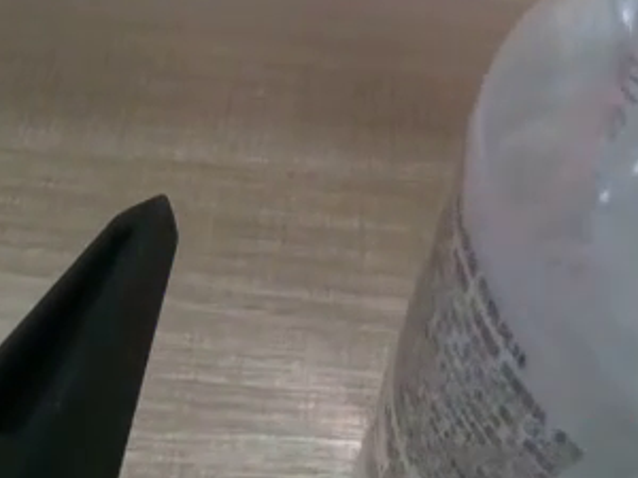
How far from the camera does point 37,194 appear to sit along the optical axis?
24.3 centimetres

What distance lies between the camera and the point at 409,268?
23.5 cm

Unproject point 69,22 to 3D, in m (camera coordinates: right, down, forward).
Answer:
(-0.099, -0.087, 0.290)

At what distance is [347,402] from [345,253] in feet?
0.171

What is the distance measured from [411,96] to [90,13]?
0.135 metres

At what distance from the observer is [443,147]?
264 millimetres

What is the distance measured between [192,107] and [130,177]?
39mm

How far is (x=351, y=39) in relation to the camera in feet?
0.965

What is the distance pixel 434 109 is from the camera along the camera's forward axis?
0.275 m

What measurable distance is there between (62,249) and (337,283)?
0.089 m

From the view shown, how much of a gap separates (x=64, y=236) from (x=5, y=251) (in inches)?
0.71

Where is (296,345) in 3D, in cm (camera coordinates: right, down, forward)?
(-0.6, 3.3, 21.9)

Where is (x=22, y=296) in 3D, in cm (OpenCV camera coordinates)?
(-9.0, 1.8, 22.3)

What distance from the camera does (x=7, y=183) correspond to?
245mm

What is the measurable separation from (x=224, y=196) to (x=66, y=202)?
5.2 cm

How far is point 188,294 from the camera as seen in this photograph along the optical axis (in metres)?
0.227

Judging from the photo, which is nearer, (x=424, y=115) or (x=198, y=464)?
(x=198, y=464)

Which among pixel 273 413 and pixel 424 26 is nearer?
pixel 273 413

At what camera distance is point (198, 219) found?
241 millimetres

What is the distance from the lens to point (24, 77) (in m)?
0.272

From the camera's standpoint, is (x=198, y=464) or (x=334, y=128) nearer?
(x=198, y=464)
